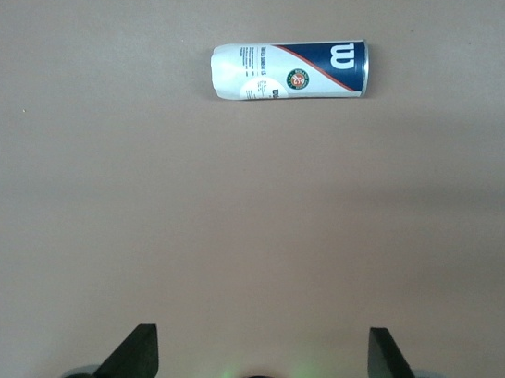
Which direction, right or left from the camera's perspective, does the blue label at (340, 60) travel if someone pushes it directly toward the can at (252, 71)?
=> Left.
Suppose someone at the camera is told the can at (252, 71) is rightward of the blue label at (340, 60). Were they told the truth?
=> No.
